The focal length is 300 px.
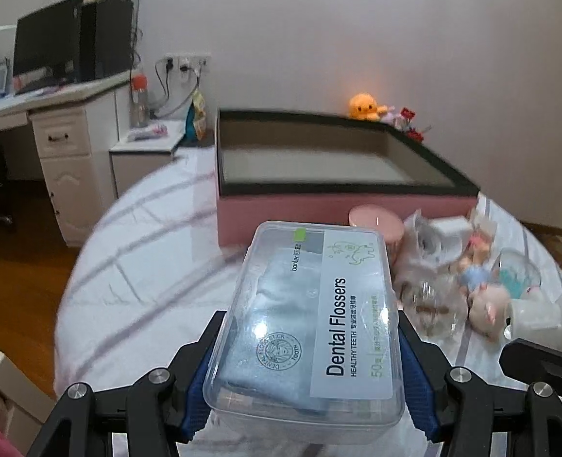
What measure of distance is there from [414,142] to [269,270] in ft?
1.230

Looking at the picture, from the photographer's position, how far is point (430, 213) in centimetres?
28.6

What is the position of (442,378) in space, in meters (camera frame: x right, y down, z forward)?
(0.045, 0.043, 0.068)

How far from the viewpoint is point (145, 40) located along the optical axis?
116.9cm

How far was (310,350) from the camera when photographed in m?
0.082

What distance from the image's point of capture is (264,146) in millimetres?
437

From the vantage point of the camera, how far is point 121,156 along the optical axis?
1128 millimetres

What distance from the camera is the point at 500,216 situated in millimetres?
362

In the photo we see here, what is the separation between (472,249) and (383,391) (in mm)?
269

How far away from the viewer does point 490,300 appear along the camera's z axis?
0.592ft

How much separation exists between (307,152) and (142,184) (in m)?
0.241

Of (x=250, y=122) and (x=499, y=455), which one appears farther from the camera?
(x=250, y=122)

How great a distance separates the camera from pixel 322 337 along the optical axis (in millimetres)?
85

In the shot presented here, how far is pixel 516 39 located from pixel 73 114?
2249 mm

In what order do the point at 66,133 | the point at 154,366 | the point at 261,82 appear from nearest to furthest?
the point at 154,366 < the point at 66,133 < the point at 261,82

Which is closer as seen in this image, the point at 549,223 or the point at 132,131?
the point at 132,131

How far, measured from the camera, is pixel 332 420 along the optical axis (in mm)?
67

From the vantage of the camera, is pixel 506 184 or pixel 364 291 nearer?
pixel 364 291

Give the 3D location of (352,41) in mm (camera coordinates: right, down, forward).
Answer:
(327, -910, 1217)

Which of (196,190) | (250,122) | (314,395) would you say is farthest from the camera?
(250,122)

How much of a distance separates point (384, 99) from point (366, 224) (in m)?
1.428

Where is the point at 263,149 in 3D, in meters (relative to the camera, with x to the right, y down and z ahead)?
(-0.027, -0.114, 0.427)

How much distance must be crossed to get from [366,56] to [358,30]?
0.453 ft
